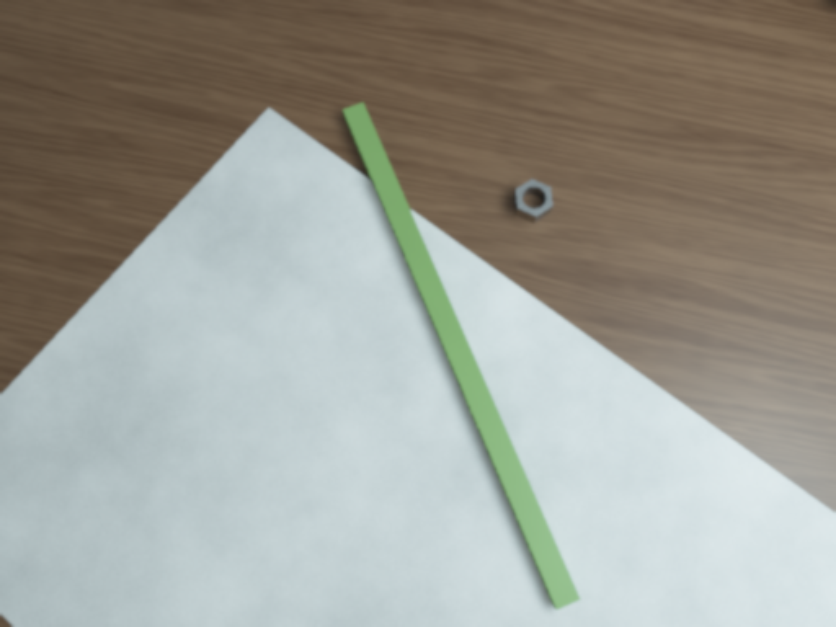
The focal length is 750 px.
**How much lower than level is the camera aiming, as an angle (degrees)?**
74

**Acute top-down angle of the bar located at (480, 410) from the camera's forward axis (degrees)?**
22

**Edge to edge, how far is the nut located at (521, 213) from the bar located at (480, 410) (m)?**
0.045

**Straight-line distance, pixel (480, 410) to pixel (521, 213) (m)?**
0.093

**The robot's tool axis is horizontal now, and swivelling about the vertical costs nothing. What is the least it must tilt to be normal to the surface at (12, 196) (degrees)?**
90

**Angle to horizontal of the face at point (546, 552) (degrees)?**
0

